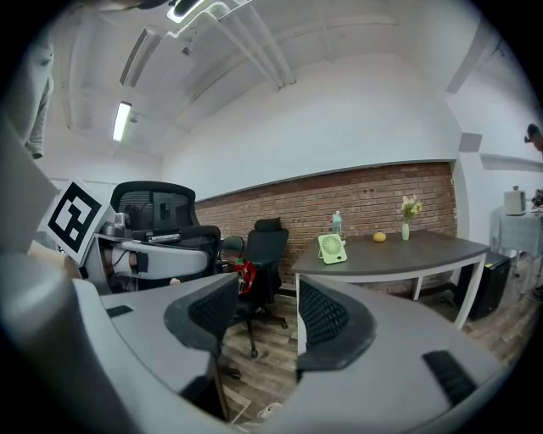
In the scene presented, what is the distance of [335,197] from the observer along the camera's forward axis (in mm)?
1253

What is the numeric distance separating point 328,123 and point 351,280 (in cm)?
144.1

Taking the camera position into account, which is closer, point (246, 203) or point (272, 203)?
point (272, 203)

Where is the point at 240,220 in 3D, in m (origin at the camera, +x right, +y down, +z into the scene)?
(-0.418, 0.111, 1.833)

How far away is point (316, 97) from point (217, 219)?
223.7 centimetres

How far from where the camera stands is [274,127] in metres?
1.426

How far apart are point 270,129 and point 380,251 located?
1.679 meters

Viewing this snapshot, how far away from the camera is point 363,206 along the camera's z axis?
1.122 metres

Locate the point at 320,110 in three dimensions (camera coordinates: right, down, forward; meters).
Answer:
(0.571, -1.154, 1.164)

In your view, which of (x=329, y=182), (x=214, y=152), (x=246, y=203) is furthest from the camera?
(x=214, y=152)

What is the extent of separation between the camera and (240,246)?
5.461 feet

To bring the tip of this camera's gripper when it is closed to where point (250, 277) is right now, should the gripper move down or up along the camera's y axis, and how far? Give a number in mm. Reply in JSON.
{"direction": "down", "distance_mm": 453}

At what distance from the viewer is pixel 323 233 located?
51.54 inches

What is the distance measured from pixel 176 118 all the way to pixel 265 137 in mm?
2168

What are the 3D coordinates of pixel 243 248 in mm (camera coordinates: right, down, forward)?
(-336, 471, 1646)

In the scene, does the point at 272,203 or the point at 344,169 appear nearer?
the point at 344,169

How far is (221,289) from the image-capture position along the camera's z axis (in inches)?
2.86

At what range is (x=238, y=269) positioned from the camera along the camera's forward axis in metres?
1.045

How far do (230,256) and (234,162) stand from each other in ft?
4.592

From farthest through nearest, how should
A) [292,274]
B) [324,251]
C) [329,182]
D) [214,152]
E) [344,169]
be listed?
[214,152] > [292,274] > [329,182] > [344,169] > [324,251]

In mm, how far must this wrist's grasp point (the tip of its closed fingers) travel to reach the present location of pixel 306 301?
44

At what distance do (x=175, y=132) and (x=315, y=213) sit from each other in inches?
136.52

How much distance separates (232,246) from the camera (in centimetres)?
176.9

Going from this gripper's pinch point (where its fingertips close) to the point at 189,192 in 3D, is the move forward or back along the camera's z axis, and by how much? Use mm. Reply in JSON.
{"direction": "forward", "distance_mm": 327}

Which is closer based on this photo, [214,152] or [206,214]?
[214,152]

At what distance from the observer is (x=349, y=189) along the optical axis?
3.897 ft

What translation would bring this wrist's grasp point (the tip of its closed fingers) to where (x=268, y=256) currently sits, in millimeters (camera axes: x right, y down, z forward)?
(-2, 379, 1137)
